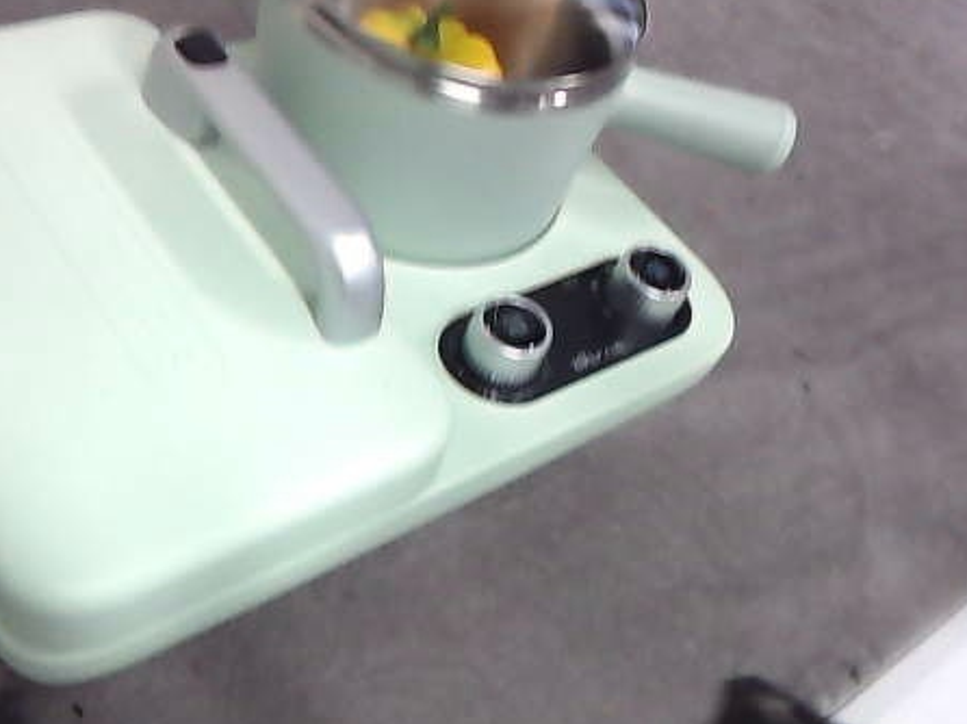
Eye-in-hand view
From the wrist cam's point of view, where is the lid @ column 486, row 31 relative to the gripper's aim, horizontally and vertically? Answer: 4.7 centimeters right; 10.1 centimeters up
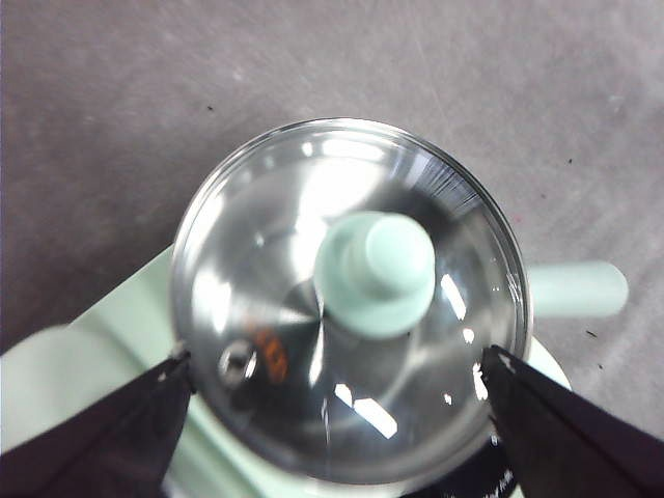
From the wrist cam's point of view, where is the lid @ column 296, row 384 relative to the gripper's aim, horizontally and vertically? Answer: 1.9 centimeters left; 4.9 centimeters down
